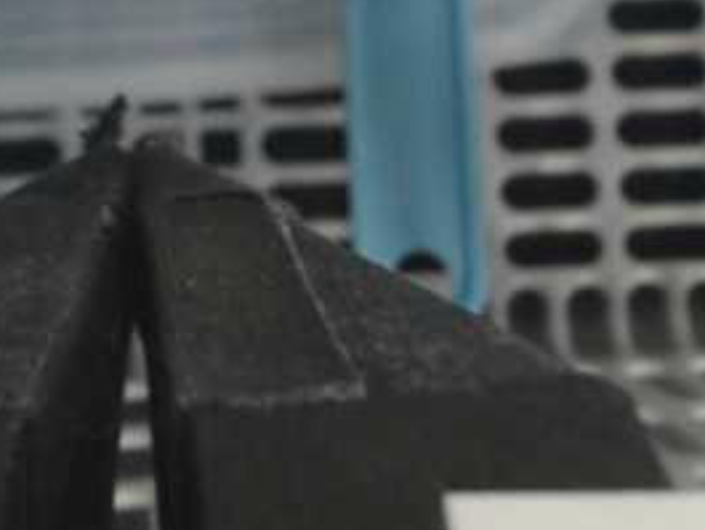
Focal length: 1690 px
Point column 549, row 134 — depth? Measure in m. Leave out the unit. 0.433
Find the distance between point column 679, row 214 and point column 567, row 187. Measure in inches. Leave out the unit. 1.1
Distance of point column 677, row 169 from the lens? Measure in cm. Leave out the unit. 43.5
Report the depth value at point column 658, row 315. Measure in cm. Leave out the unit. 43.2
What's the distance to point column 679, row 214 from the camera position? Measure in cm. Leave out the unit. 43.0
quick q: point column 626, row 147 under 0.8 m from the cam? yes
